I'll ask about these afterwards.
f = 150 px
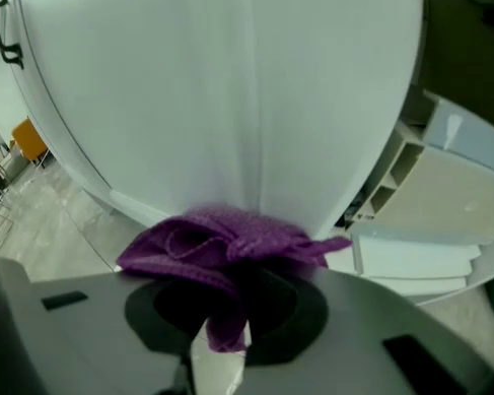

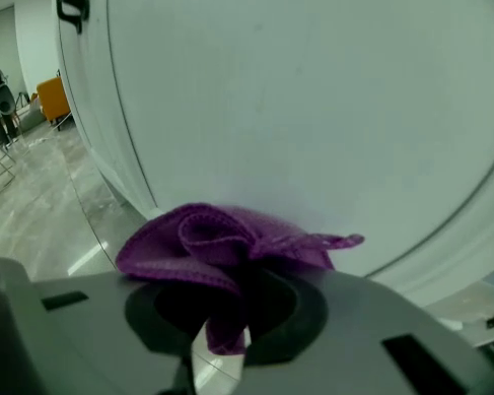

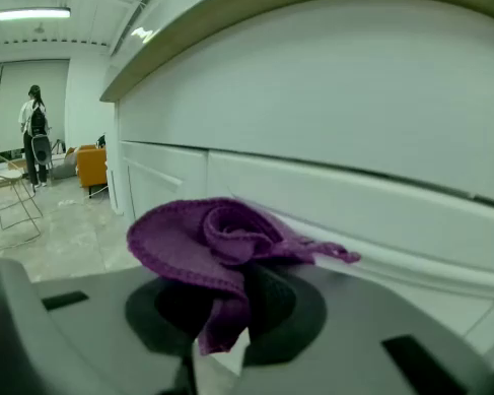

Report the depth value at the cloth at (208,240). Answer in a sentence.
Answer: From the viewpoint of this photo, the cloth at (208,240) is 98 millimetres away.
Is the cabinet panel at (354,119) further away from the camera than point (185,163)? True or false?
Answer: False.
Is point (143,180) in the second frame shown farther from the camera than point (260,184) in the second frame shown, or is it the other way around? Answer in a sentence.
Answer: Comparing point (260,184) in the second frame shown and point (143,180) in the second frame shown, the more distant object is point (143,180) in the second frame shown.
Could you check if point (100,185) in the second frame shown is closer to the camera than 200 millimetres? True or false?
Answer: False.
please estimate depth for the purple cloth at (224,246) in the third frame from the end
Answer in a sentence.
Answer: Relative to the camera, the purple cloth at (224,246) in the third frame from the end sits at a depth of 91 millimetres.
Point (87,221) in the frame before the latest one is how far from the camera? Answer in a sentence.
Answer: The range from the camera to point (87,221) in the frame before the latest one is 389 millimetres.
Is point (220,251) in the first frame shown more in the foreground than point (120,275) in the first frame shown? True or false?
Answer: False.
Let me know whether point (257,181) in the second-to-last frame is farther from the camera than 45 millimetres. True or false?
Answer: True.
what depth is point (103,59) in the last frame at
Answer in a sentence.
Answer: Looking through the camera, point (103,59) in the last frame is about 1599 millimetres away.
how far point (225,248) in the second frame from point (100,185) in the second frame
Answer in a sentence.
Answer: The estimated distance from point (100,185) in the second frame to point (225,248) in the second frame is 750 millimetres.
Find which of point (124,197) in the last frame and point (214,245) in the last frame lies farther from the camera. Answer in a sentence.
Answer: Of point (124,197) in the last frame and point (214,245) in the last frame, the camera is farther from point (124,197) in the last frame.
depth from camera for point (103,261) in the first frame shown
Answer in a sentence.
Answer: The camera sees point (103,261) in the first frame shown at a depth of 352 millimetres.
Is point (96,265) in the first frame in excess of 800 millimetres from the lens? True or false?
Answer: False.
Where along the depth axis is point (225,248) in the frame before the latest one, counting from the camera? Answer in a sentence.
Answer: The camera sees point (225,248) in the frame before the latest one at a depth of 95 millimetres.
